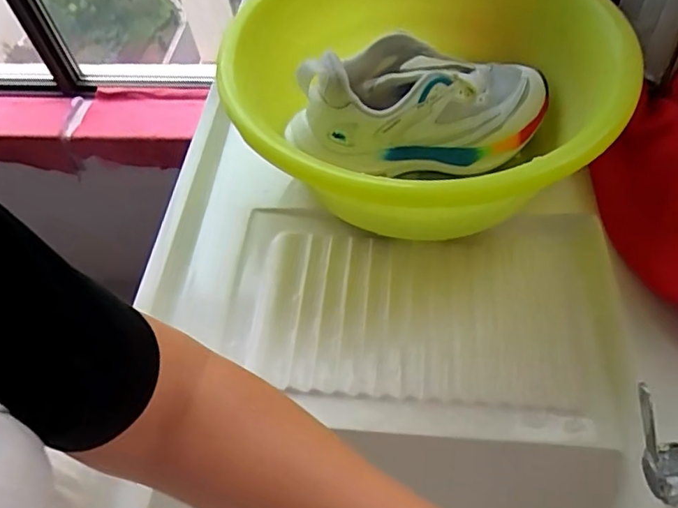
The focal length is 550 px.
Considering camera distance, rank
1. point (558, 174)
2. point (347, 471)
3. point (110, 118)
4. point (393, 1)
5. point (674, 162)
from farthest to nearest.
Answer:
point (110, 118), point (393, 1), point (674, 162), point (558, 174), point (347, 471)

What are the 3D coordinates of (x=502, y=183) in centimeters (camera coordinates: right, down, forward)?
(12.8, -5.4, 41.7)

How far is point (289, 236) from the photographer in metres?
0.59

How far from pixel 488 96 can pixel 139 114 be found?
35.32 inches

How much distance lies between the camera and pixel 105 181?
1270mm

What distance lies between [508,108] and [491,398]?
0.31 metres

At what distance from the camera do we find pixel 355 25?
2.634ft

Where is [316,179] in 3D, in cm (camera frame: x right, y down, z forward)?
(-1.7, -5.9, 43.8)

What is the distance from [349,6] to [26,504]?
71.4 centimetres

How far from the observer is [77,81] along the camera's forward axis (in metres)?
1.25

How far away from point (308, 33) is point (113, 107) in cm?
56.0

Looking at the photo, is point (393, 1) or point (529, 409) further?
point (393, 1)

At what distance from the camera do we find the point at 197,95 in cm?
122.0

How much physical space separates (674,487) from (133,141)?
1.15 m

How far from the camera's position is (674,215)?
50.1 cm

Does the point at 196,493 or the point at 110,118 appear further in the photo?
the point at 110,118

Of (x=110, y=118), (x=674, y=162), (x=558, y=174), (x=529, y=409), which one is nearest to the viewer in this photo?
(x=558, y=174)

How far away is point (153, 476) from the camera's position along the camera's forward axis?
1.123 ft

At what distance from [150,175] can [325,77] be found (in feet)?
2.85

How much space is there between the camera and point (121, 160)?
4.043 feet

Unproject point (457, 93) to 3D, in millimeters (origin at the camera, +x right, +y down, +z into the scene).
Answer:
(116, -156, 527)

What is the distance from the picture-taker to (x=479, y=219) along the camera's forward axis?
1.740ft

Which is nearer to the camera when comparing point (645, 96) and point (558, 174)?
point (558, 174)
